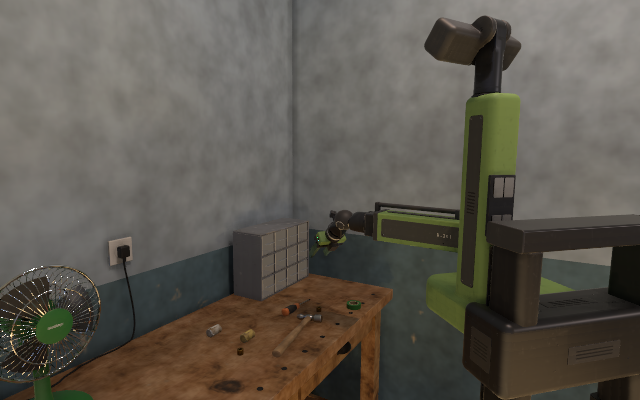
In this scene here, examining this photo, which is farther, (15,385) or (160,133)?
(160,133)

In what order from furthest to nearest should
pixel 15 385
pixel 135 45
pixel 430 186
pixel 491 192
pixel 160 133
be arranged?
pixel 430 186 → pixel 160 133 → pixel 135 45 → pixel 15 385 → pixel 491 192

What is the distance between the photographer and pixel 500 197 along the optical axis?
89.2 centimetres

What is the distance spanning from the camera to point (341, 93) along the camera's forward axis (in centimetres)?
205.0

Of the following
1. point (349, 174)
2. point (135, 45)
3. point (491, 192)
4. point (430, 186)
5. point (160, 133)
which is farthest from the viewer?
point (349, 174)

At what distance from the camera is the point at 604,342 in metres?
0.88

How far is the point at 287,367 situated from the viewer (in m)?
1.23

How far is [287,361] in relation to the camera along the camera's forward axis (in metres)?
1.26

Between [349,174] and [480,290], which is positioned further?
[349,174]

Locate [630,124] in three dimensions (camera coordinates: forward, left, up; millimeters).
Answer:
(1486, -1158, 282)

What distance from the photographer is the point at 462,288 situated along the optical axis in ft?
3.24

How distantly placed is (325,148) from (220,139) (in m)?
0.61

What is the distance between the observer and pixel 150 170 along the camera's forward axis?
1.44 metres

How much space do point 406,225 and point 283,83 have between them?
3.967 ft

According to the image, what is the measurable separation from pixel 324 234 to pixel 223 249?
1.818ft

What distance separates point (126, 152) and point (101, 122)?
0.13 m

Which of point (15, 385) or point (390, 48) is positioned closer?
point (15, 385)

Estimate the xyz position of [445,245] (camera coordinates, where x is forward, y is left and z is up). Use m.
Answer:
(1.181, -0.372, -0.135)

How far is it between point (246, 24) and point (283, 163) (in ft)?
2.33

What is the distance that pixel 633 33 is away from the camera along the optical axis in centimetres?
145.3

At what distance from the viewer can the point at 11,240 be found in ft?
3.54

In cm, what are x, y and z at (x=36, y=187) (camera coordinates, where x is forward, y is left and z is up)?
(112.2, 79.9, 3.5)

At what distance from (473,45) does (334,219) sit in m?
0.73
